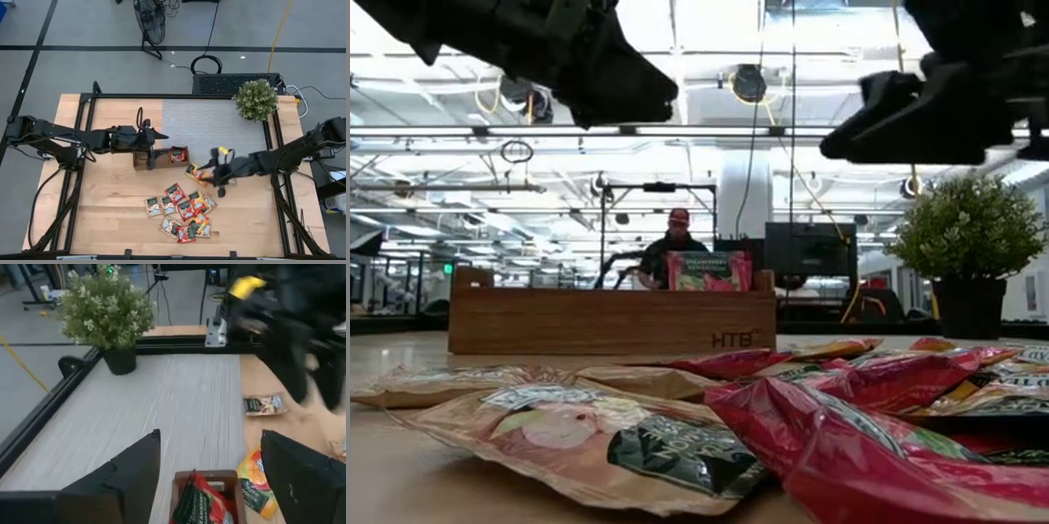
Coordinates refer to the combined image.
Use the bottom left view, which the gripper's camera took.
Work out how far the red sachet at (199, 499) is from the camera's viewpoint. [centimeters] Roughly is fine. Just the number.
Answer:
23
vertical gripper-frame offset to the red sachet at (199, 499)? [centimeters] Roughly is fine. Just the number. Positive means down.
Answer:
+12
